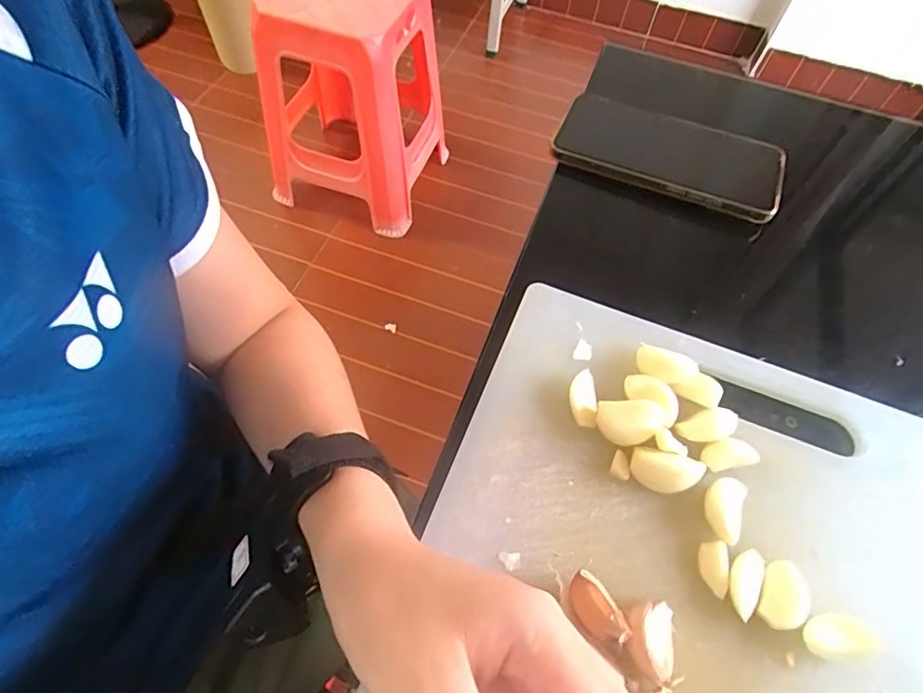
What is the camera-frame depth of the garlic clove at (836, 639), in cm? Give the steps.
Edges: (802, 637), (879, 637)
Real span across the view ≈ 3.3 cm
Span in pixels = 879 - 802 = 77 px
Focal length ≈ 520 px
Distance from the camera = focal length · real span / span in pixels = 520 · 3.3 / 77 = 22.3 cm
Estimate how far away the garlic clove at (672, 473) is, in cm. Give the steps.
Edges: (630, 459), (703, 476)
Real span across the view ≈ 3.6 cm
Span in pixels = √((703 - 630)² + (476 - 459)²) = 75 px
Distance from the camera = focal length · real span / span in pixels = 520 · 3.6 / 75 = 25.0 cm
